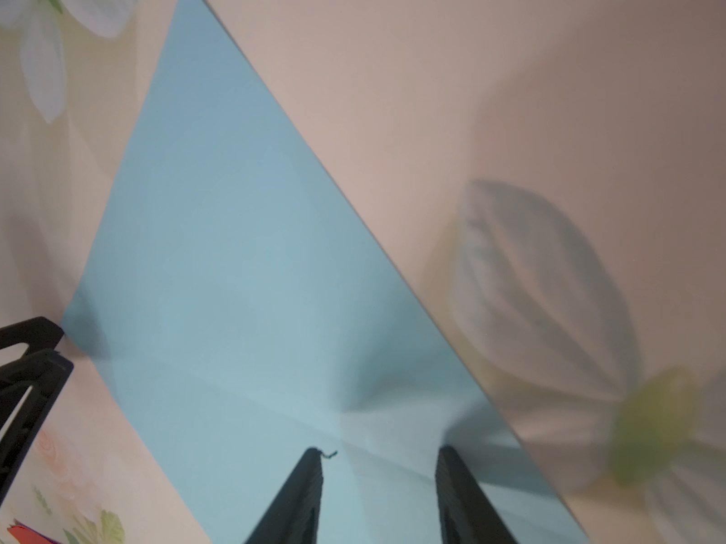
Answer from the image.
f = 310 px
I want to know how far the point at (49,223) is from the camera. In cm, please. 17.7cm
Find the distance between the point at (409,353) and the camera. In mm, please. 95mm
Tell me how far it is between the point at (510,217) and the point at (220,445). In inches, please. 6.4in
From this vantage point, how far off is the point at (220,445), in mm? 152mm
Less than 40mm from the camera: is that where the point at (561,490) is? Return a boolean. false
